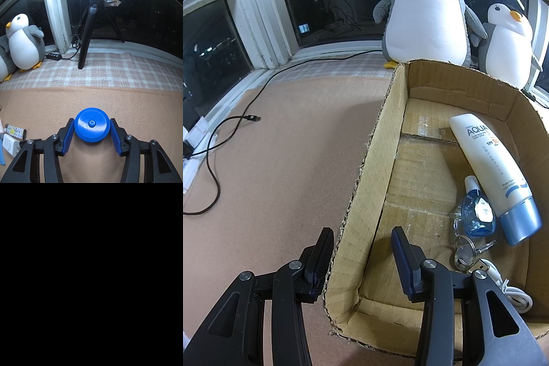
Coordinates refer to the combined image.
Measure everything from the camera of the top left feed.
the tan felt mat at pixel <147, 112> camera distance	0.136 meters
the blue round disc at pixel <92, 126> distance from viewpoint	0.102 meters
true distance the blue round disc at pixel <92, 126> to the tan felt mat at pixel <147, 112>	0.111 meters
